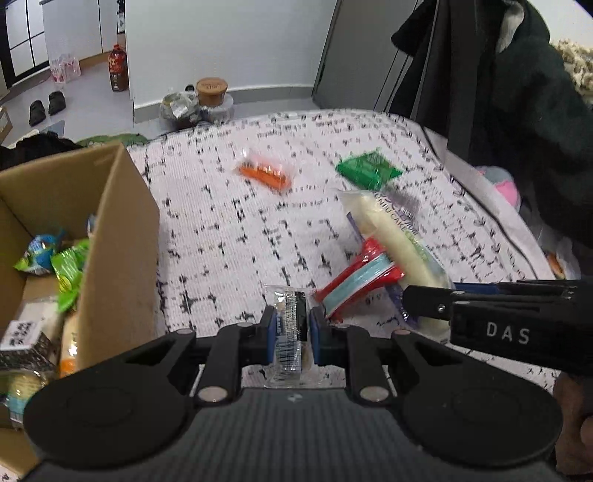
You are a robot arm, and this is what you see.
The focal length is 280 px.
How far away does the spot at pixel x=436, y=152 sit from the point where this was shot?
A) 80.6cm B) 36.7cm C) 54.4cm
B
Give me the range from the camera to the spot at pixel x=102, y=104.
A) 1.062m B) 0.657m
A
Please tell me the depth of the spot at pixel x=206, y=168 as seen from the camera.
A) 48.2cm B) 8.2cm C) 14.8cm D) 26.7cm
D
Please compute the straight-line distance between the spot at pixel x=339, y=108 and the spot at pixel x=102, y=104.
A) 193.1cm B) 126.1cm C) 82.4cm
B
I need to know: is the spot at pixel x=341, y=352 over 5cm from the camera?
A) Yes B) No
A
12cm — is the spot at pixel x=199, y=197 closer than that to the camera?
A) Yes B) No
B
